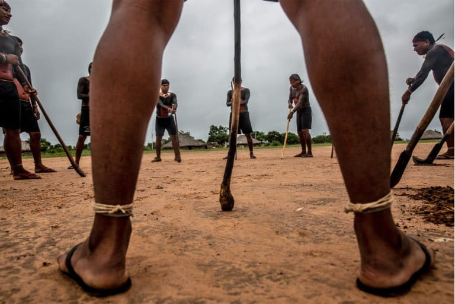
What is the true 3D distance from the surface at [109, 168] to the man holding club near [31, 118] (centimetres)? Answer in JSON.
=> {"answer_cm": 380}
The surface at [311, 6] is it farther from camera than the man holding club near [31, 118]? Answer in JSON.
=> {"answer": false}
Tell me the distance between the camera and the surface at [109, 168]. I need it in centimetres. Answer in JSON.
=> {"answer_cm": 134}
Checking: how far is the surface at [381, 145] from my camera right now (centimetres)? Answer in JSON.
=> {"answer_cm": 129}
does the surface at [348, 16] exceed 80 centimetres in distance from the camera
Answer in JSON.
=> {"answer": true}
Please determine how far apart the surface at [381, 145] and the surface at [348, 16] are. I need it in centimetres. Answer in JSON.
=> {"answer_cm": 46}
